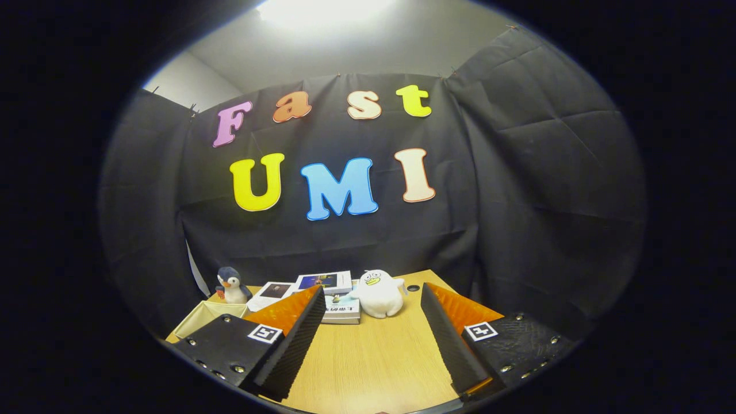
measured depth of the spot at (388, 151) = 0.95 m
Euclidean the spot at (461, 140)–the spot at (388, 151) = 0.47 m
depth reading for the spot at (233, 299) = 0.53 m
